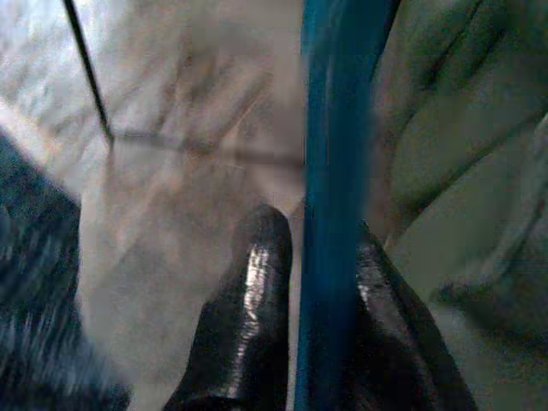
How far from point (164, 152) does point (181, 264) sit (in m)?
0.27

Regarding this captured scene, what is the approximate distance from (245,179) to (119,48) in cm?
50.6

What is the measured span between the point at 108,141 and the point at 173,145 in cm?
15.5

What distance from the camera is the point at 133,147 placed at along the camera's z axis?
2.709 ft

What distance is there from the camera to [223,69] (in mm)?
910

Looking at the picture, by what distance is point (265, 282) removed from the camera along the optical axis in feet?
0.20

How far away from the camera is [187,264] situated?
739mm

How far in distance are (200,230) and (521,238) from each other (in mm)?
604

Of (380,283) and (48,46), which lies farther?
(48,46)

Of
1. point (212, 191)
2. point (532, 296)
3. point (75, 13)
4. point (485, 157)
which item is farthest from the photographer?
point (212, 191)

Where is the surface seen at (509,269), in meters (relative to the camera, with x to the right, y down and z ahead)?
(0.197, 0.057, 0.288)

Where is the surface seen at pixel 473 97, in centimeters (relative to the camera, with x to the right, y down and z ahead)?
(27.0, -13.9, 46.7)

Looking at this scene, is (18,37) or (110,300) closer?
(110,300)

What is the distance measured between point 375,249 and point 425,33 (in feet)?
1.93

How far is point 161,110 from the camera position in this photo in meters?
0.86

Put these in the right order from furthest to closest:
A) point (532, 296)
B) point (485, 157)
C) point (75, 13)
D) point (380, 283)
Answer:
1. point (75, 13)
2. point (485, 157)
3. point (532, 296)
4. point (380, 283)

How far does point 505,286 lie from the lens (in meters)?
0.29

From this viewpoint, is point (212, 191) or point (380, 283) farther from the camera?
point (212, 191)

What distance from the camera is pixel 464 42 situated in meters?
0.48

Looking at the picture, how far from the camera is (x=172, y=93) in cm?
88.1

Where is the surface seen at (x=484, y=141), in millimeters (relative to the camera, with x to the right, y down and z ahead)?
(262, -73, 431)

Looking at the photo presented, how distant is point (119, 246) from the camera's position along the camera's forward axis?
74.6 centimetres

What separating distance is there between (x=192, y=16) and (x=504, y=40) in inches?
32.01
